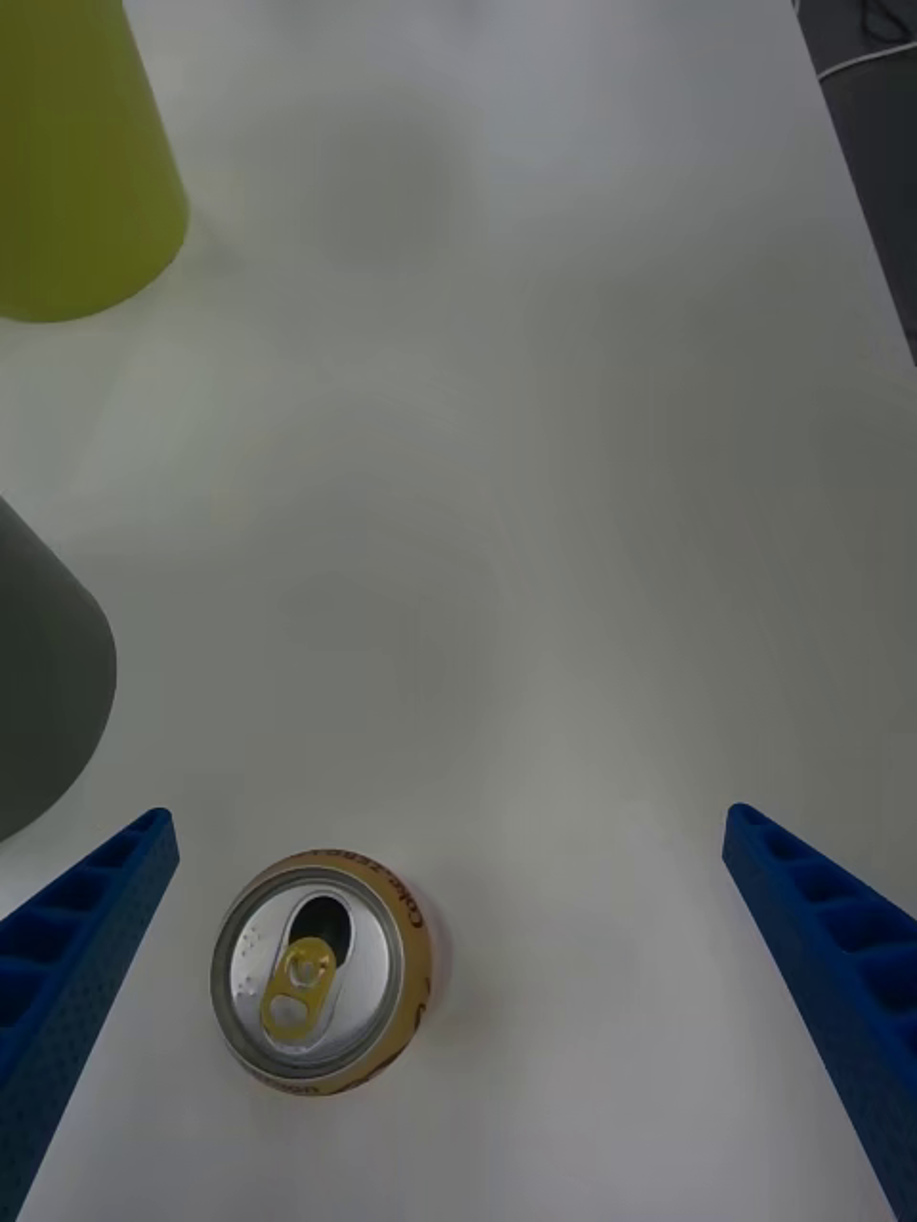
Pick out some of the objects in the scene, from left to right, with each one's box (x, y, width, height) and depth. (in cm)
- yellow-green cup: [0, 0, 187, 321], 41.8 cm
- gray cup: [0, 500, 117, 340], 31.7 cm
- gold soda can: [210, 850, 224, 246], 20.3 cm

